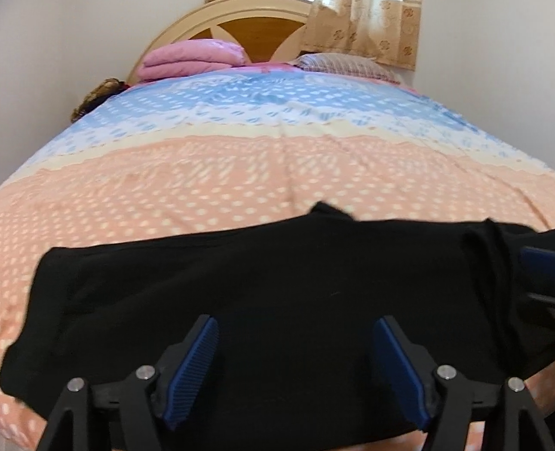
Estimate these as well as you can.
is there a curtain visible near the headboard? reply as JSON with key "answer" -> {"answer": "yes"}
Report the point-to-point distance between the bed near (260,172) and the spot at (323,105). [inches] -> 15.8 in.
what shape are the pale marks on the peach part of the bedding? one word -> Dots
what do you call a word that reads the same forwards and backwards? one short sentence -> It's called a palindrome.
Looking at this photo, what's the depth of the bed near (260,172), in inches? -> 12.3 in.
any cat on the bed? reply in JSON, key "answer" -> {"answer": "no"}
So is the spot at (343,233) further from the camera than 4 in, would you say? Answer yes or no. -> Yes.
Which one is farther, camera-wise: the spot at (320,366) or the black pants near (260,301)? -> The black pants near (260,301).
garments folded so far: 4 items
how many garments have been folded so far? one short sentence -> 4 items have been folded so far.
